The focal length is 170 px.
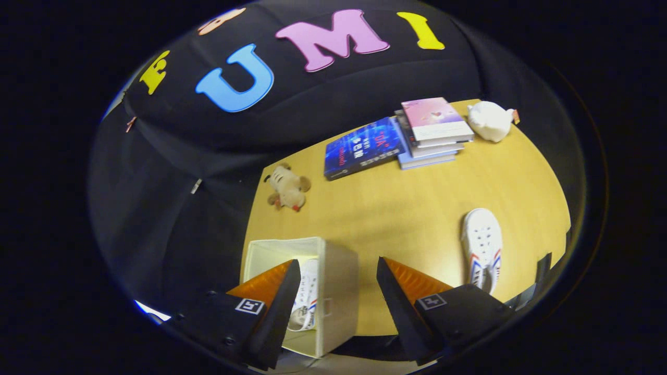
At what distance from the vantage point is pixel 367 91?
0.558 meters

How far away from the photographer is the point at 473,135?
0.990 ft

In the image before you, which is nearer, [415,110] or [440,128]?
[440,128]

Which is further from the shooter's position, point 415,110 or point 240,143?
point 240,143

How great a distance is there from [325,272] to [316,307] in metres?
0.066

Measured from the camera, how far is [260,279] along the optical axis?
3.96 inches

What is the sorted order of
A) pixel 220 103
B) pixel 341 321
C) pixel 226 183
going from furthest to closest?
1. pixel 226 183
2. pixel 220 103
3. pixel 341 321

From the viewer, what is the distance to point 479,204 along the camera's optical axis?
11.65 inches

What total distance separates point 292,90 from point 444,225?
28.56 inches

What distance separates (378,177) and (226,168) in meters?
0.929

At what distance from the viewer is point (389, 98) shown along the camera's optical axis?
0.582 meters

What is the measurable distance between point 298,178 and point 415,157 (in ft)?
1.283

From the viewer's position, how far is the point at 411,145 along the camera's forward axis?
410 millimetres

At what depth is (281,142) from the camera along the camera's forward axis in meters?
0.795

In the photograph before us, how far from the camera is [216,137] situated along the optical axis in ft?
2.274

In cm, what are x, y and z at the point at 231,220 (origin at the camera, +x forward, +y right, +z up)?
(98.9, -72.3, -20.2)

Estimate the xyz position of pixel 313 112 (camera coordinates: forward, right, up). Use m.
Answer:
(0.648, -0.106, 0.399)
